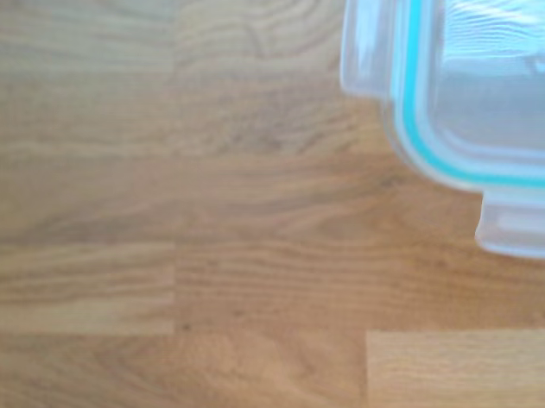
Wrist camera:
From where this photo was taken, how far away is the point at [164, 360]? Tell me briefly.
The camera is 27.1 centimeters from the point at [164, 360].

Find the depth of the point at [155, 117]. Tell me briefly.
Roughly 28.8 centimeters from the viewpoint.

At what distance from the camera does the point at [224, 111] appear? Tell me briefly.
Close to 28.8 centimeters.

What's the distance to the point at [115, 365] from the camera position? Tell me briefly.
It's 27.1 centimeters away.

